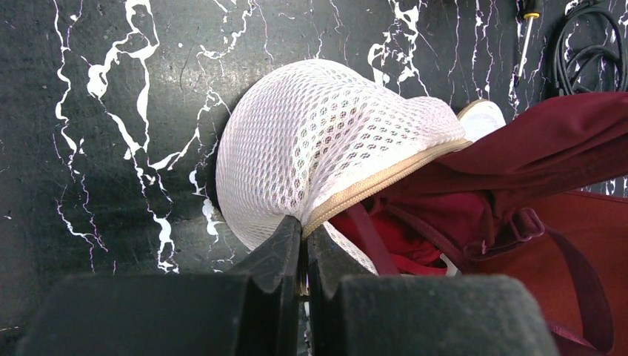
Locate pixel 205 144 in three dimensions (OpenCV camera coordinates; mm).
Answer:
(-76, -27, 236)

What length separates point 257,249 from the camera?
0.318ft

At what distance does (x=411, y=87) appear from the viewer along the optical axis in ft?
0.996

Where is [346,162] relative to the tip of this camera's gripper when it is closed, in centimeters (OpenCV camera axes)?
(1.7, -2.5, -2.9)

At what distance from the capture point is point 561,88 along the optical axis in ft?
1.241

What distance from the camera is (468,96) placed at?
335 mm

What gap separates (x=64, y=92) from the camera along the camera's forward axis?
19.7cm

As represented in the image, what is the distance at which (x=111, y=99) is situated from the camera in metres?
0.207

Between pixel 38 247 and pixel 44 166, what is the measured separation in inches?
2.06

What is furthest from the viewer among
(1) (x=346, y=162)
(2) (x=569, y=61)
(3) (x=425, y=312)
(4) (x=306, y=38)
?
(2) (x=569, y=61)

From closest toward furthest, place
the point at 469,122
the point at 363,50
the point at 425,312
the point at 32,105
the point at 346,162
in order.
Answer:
the point at 425,312 → the point at 346,162 → the point at 32,105 → the point at 363,50 → the point at 469,122

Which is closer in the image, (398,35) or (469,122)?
(398,35)

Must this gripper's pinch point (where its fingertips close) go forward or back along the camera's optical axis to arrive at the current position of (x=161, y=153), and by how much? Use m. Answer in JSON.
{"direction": "forward", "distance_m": 0.075}

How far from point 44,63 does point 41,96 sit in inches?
0.79

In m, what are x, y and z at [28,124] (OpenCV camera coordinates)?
(-0.170, -0.035, 0.192)

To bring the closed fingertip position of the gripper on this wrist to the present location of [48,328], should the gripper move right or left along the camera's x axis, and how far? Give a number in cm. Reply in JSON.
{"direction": "left", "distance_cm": 2.2}

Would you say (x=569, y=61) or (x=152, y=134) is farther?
(x=569, y=61)

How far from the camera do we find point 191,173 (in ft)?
0.768

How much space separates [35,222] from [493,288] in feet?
0.836

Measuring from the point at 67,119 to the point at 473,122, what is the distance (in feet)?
1.127

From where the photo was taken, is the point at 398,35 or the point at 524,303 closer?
the point at 524,303

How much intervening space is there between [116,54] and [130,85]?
2.0cm

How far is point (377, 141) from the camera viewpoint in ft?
0.403

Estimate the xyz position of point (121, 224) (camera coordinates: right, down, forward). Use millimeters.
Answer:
(-129, 30, 220)

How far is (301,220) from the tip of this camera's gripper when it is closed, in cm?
2.3

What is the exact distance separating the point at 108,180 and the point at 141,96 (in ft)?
0.200

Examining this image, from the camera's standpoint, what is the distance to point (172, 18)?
0.216 metres
